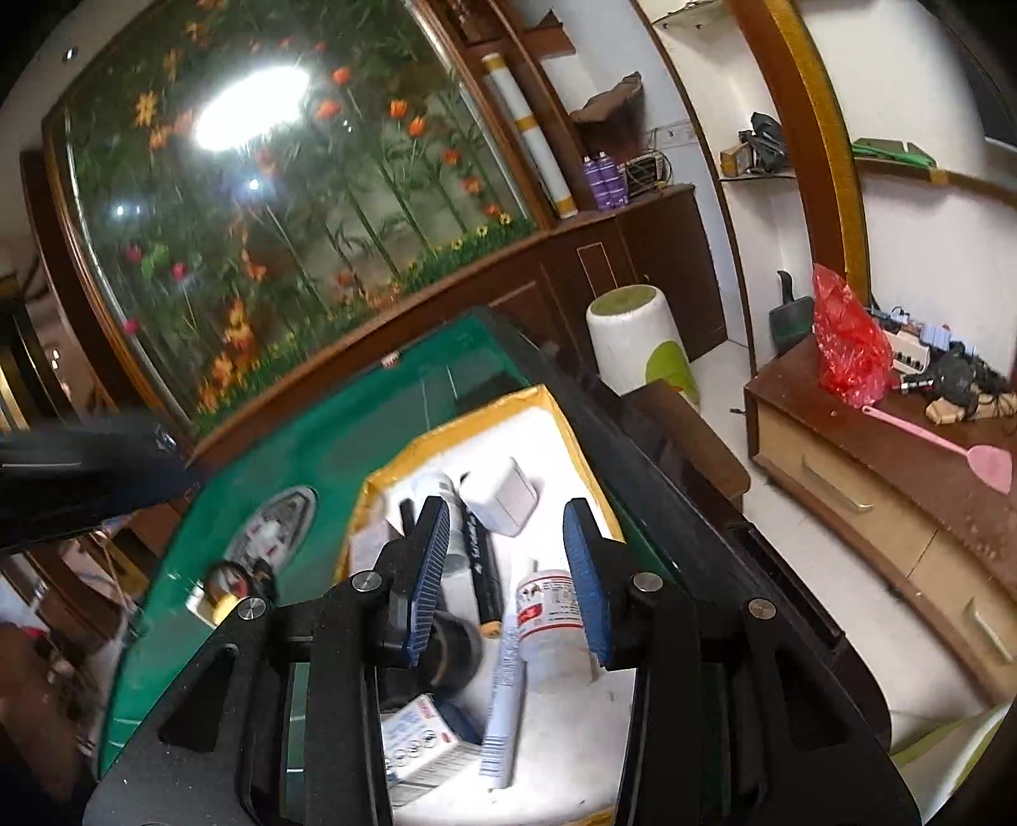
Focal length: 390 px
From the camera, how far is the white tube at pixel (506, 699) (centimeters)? I'd estimate 15.5 cm.
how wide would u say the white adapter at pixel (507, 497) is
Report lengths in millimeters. Maybe 43 mm.
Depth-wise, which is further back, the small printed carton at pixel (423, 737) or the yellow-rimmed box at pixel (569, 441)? the yellow-rimmed box
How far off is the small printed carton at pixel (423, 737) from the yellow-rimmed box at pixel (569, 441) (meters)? Around 0.199 m, point to point.
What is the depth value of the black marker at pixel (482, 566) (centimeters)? Looks like 23.9 cm.
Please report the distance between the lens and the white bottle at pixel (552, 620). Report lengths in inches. Looks like 6.6 in.
